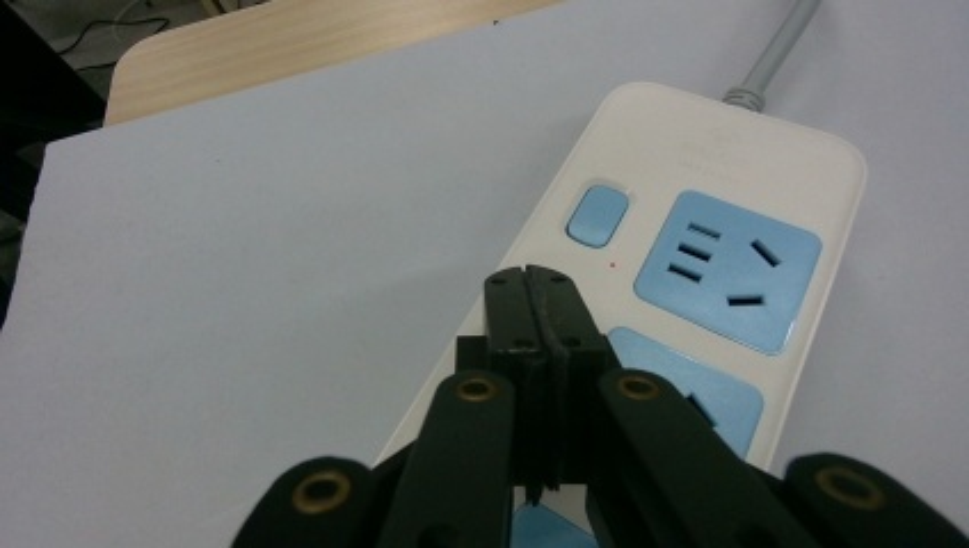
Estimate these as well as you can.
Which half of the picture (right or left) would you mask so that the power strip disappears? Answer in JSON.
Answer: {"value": "right"}
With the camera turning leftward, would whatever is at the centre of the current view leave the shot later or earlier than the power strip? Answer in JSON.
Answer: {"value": "later"}
